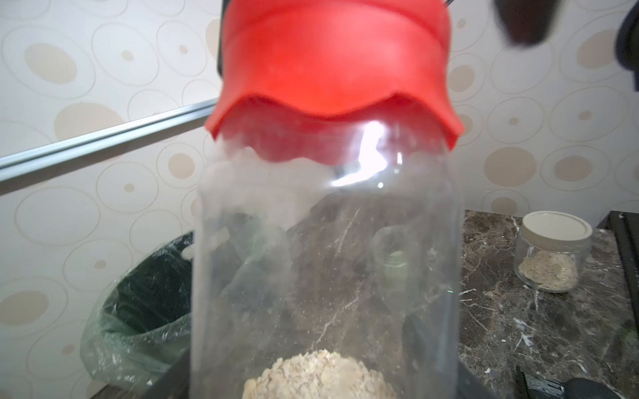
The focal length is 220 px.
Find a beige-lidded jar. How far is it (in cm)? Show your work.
Pixel: (551, 251)
Endpoints: (541, 290), (562, 212)
Size in pixels = sqrt((562 - 541)^2 + (290 - 212)^2) = 81 px
True size: about 13.2 cm
Depth = focal length * true size / size in pixels = 220 * 13.2 / 81 = 35.9 cm
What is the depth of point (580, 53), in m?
0.436
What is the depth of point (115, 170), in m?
0.465
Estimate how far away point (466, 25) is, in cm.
52.2
